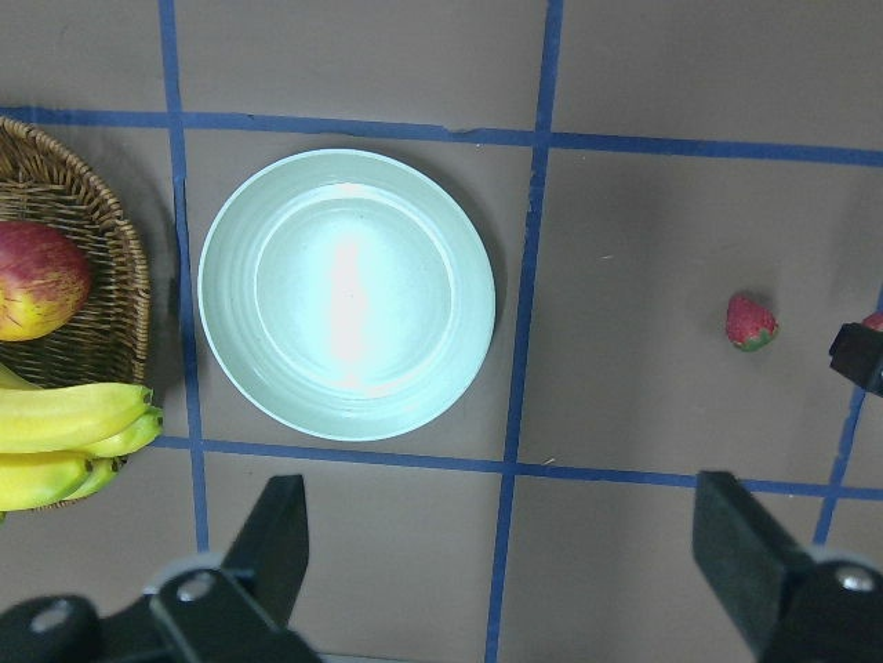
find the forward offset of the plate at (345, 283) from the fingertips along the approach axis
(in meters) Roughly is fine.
0.28 m
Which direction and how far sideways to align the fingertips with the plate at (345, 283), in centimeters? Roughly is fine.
left: 9 cm
